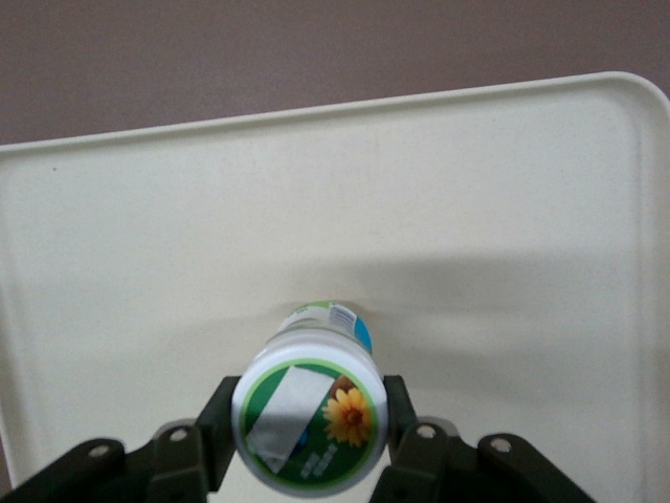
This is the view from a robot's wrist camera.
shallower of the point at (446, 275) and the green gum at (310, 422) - the green gum at (310, 422)
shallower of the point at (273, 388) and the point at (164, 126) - the point at (273, 388)
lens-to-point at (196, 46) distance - 215mm
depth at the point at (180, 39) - 215mm
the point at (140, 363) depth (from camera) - 237mm
